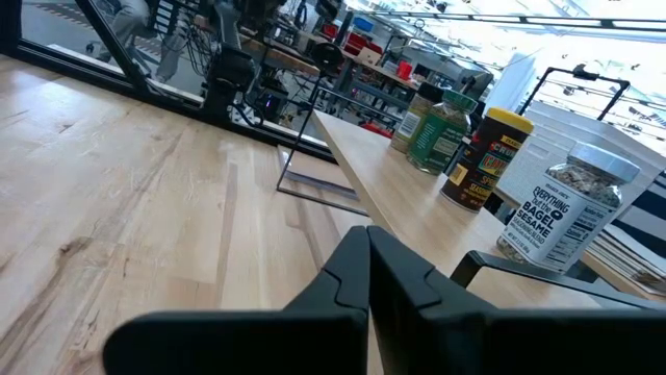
Give the green jar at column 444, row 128's coordinates in the camera frame, in centimetres, with axes x forward, y left, z up. Answer: (43.4, -14.6, 7.2)
